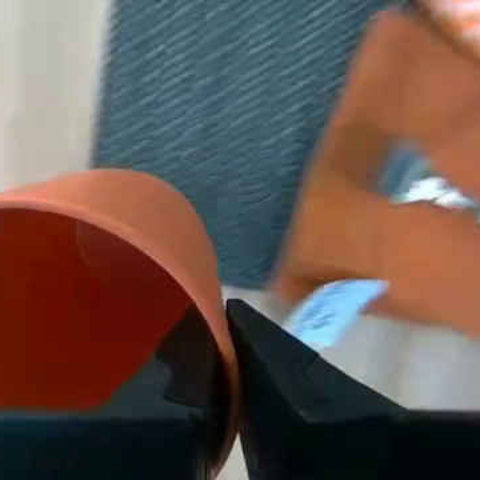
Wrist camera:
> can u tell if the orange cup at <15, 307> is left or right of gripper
Left
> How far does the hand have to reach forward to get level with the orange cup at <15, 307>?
About 2.1 cm
